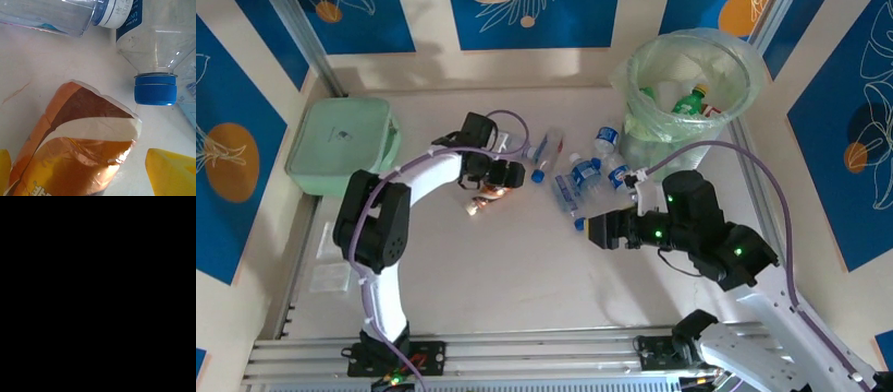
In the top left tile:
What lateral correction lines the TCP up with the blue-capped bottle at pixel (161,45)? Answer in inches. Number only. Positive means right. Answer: 2.4
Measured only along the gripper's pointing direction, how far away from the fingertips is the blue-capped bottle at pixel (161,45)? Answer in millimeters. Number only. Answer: 52
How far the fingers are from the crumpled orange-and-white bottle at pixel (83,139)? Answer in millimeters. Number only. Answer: 20
